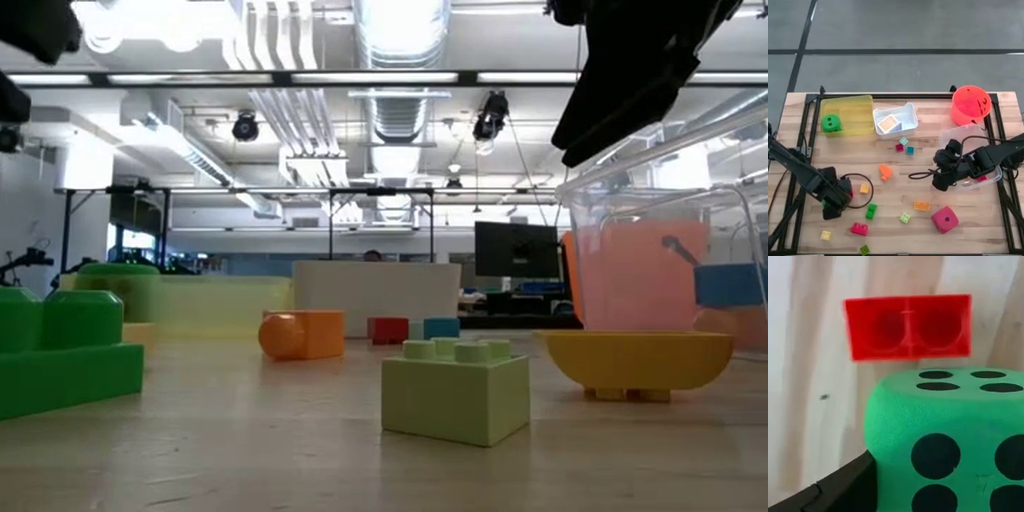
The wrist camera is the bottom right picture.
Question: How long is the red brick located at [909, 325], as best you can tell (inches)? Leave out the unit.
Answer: 2.5

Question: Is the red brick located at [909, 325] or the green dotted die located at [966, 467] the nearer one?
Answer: green dotted die

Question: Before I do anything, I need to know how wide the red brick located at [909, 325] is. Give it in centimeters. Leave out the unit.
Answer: 3.1

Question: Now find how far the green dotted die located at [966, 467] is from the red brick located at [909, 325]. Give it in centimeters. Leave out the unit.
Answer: 8.3

